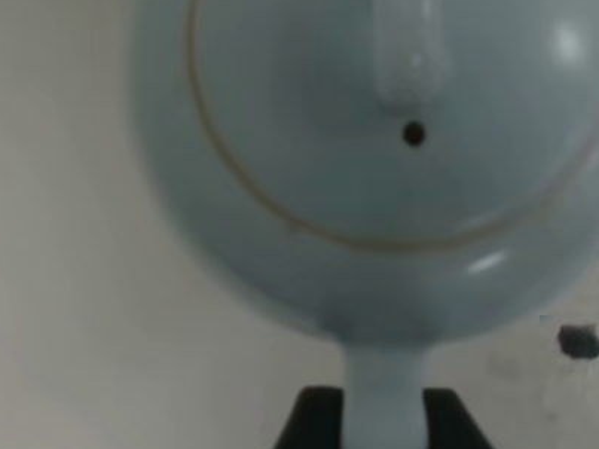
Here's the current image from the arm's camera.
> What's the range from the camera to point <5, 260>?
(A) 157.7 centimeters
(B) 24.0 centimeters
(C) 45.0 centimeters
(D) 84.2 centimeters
B
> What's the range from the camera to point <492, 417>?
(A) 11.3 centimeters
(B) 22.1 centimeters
B
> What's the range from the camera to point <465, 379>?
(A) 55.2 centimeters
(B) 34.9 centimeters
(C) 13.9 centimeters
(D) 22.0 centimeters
D
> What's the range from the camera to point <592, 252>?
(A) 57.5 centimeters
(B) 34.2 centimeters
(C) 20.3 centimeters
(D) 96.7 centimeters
C
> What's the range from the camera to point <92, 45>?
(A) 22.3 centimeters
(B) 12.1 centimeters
A
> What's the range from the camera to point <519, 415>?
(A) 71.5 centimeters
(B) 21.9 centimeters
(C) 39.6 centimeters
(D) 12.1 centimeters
B
